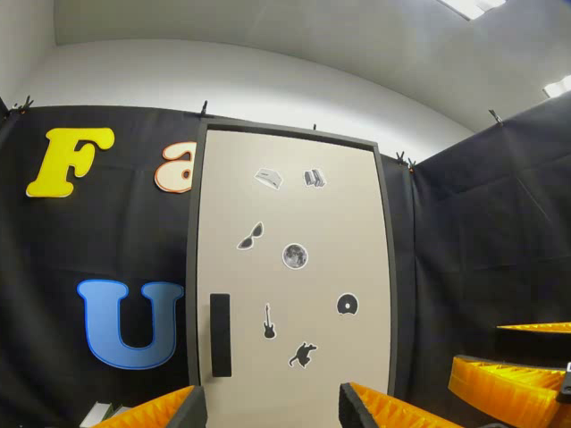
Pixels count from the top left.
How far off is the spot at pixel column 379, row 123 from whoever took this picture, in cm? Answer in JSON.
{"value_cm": 180.4}
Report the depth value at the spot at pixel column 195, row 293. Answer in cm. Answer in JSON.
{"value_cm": 42.0}
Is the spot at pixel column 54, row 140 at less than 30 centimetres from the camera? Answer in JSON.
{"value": false}
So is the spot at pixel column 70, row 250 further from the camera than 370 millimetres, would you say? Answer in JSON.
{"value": true}
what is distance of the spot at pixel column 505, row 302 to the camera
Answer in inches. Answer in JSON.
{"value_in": 33.0}
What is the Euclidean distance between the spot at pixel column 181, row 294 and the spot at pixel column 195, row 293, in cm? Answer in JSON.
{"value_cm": 45.4}
